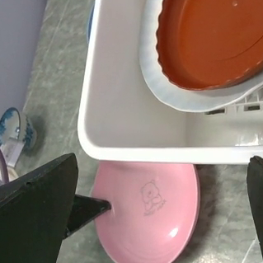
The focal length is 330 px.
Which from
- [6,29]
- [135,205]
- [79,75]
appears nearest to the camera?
[135,205]

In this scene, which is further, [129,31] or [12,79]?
[12,79]

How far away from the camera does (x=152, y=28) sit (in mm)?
347

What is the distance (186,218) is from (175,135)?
0.345 ft

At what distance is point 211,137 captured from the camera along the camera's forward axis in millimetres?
388

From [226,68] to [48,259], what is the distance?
200 mm

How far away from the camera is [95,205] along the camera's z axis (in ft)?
1.642

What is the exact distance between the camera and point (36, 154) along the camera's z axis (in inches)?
29.07

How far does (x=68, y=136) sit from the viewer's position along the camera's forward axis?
25.93 inches

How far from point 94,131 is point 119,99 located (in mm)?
48

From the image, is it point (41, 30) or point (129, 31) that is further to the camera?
point (41, 30)

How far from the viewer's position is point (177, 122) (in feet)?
1.317

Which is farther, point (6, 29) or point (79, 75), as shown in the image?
point (6, 29)

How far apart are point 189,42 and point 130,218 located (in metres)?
0.286

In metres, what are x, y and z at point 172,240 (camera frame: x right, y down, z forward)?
(0.052, 0.140, 0.418)

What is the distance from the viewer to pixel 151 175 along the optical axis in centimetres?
47.4

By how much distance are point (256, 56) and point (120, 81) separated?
15.6 centimetres

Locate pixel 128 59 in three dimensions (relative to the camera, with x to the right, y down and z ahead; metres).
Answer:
(-0.003, -0.079, 0.360)

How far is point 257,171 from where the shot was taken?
0.125 metres

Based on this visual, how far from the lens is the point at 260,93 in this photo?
0.342m

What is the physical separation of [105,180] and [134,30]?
0.259 m

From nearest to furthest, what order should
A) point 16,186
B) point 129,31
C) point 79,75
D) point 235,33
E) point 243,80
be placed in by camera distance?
point 16,186, point 243,80, point 235,33, point 129,31, point 79,75

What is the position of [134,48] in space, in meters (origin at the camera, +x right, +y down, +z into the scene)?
(0.004, -0.093, 0.367)
